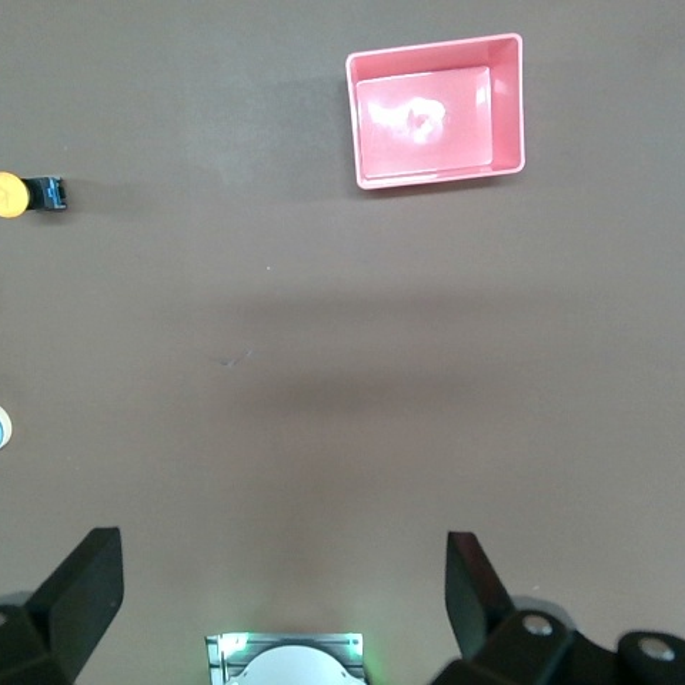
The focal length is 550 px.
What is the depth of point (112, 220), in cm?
55.8
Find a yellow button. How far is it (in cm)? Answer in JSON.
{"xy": [6, 196], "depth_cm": 47.9}
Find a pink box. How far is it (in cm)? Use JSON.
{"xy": [438, 106], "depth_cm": 52.1}
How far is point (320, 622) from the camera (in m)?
0.681
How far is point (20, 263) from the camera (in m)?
0.571
